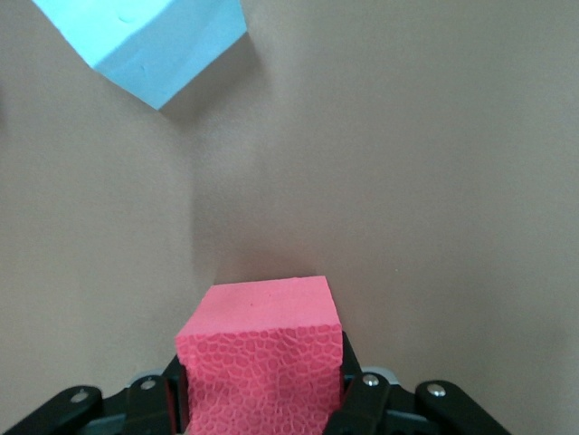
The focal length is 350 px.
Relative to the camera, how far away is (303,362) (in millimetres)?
120

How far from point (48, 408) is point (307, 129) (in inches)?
5.85

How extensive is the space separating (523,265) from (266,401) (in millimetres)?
153

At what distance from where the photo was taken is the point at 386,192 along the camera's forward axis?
181 mm

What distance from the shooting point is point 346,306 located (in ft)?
0.61

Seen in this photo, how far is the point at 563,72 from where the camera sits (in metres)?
0.18

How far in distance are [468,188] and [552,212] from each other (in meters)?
0.05

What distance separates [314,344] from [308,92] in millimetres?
120

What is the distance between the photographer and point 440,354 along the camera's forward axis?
0.19 metres

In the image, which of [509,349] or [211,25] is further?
[509,349]

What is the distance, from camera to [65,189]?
180 millimetres

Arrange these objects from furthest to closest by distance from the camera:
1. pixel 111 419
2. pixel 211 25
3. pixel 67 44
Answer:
1. pixel 67 44
2. pixel 211 25
3. pixel 111 419

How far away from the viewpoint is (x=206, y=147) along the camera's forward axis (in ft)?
0.58

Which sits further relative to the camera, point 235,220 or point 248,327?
point 235,220

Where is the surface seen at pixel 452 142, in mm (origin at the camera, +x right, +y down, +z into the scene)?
(83, -39, 179)

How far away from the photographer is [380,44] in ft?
0.57

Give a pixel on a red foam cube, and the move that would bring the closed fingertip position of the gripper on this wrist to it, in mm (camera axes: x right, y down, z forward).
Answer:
(261, 363), offset (0, -10, -44)

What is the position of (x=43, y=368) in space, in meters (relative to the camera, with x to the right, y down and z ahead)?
(-0.133, 0.080, 0.186)
